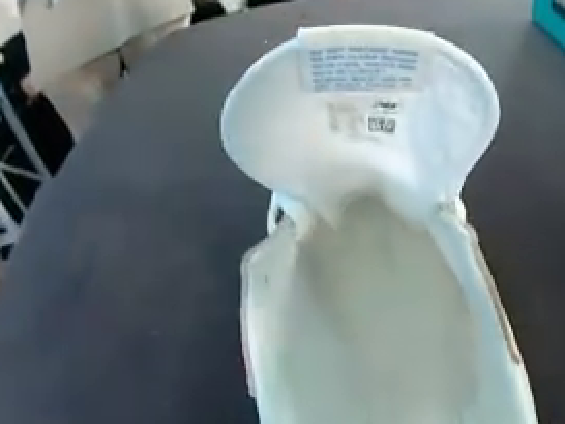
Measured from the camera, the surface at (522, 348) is 7.8 inches away.
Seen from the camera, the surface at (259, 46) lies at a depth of 24.4 inches.
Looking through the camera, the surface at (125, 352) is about 10.8 inches away.
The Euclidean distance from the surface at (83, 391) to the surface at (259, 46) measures 20.3 inches.
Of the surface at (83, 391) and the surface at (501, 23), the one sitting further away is the surface at (501, 23).
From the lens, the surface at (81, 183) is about 18.3 inches away.
